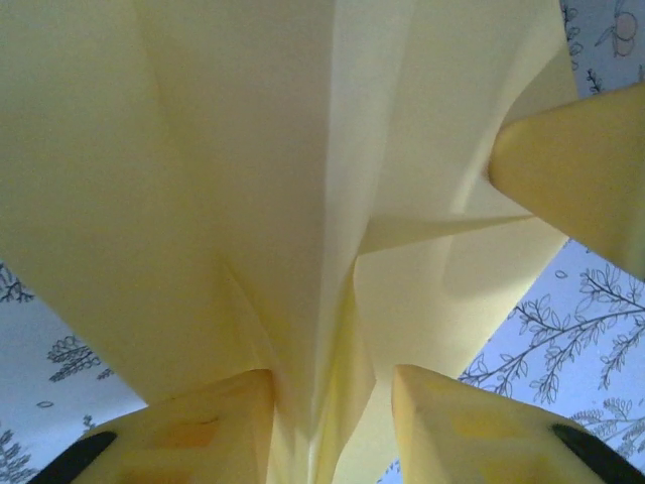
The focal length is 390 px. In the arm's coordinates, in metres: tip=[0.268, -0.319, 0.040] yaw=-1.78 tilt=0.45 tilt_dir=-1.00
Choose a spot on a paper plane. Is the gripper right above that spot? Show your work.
Paper plane: pixel (253, 182)
Going straight down, the gripper lands at: (333, 386)
Gap right in the image ≈ -0.016 m
Gap up in the image ≈ 0.049 m
Image right, in the arm's axes = (cos(yaw), sin(yaw)) = (cos(-1.78), sin(-1.78)) = (-0.208, -0.978)
Image up, in the arm's axes = (-sin(yaw), cos(yaw)) = (0.978, -0.208)
Move = gap right · image right + gap up · image up = -0.016 · (-0.208, -0.978) + 0.049 · (0.978, -0.208) = (0.051, 0.005) m
Goal = tip + move = (0.268, -0.319) + (0.051, 0.005) = (0.319, -0.314) m
Distance to move = √(0.051² + 0.005²) = 0.051 m
Lined up (within 0.02 m)? 0.051 ≥ 0.02, so no
